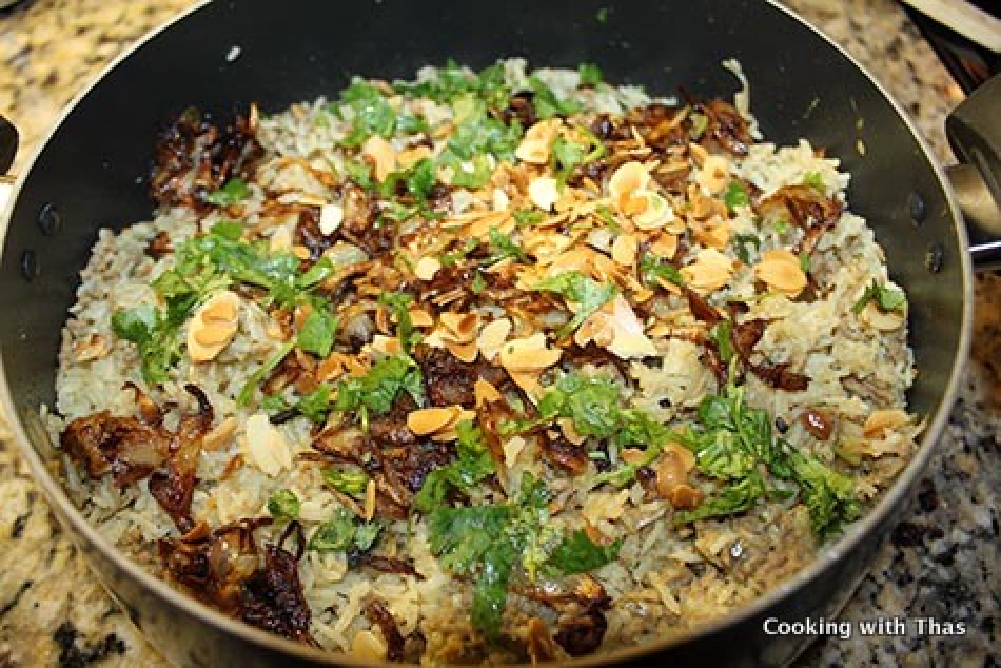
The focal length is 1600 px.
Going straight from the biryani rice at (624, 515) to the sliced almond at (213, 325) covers 13.0 centimetres.
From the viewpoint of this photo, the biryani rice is 43.2 centimetres away.
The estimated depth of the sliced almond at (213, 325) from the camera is 46.1 centimetres.
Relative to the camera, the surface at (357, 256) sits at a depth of 49.1 centimetres.
